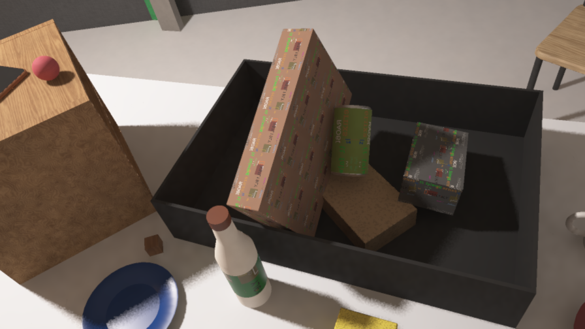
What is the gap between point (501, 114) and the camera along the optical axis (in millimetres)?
873

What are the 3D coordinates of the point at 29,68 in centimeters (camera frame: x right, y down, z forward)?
(-45.6, -16.5, 78.2)

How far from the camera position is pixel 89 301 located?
78.8 cm

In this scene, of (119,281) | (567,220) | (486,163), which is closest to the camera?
(567,220)

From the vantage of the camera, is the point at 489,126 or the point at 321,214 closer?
the point at 321,214

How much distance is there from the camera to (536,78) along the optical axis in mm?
1864

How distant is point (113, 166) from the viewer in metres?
0.795

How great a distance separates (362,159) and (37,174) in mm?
535

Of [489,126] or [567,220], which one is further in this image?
[489,126]

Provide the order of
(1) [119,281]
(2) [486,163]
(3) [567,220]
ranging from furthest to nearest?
(2) [486,163] → (1) [119,281] → (3) [567,220]

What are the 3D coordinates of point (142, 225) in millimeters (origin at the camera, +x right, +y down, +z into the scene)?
(-297, 121, 898)

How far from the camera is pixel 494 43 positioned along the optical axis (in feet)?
8.409

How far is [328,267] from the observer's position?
2.402 ft

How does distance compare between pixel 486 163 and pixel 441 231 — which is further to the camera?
pixel 486 163

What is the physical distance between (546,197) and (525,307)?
0.270 metres

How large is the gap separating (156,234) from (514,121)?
718mm

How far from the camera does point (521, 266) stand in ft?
2.217

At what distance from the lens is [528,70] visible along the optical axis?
7.811 feet

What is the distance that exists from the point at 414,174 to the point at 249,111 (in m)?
0.463

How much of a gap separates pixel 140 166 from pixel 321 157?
1.461 feet

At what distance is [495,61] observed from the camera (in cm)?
246.6

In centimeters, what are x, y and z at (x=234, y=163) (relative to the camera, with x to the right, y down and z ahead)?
(-12.5, -0.2, 96.6)

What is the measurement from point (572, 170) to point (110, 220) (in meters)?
0.872
